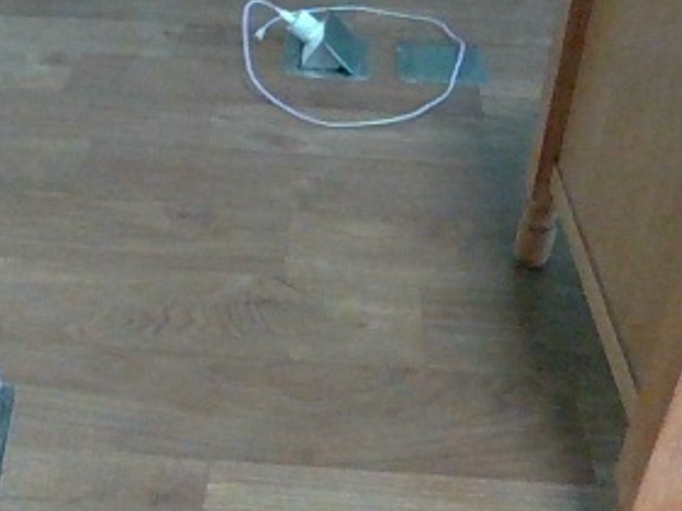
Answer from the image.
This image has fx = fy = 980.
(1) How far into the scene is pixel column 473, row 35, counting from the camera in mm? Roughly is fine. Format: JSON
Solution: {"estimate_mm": 1414}
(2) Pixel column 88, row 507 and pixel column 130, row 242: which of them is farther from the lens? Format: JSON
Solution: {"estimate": "pixel column 130, row 242"}
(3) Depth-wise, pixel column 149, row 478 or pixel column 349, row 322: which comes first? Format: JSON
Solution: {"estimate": "pixel column 149, row 478"}
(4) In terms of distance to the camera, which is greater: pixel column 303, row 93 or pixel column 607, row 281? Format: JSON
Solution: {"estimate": "pixel column 303, row 93"}
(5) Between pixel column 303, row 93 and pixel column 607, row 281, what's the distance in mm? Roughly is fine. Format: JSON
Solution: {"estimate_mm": 610}
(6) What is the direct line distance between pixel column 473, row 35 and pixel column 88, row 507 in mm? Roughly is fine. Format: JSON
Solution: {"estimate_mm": 932}
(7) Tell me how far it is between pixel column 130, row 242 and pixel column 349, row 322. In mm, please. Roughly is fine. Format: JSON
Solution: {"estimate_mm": 244}
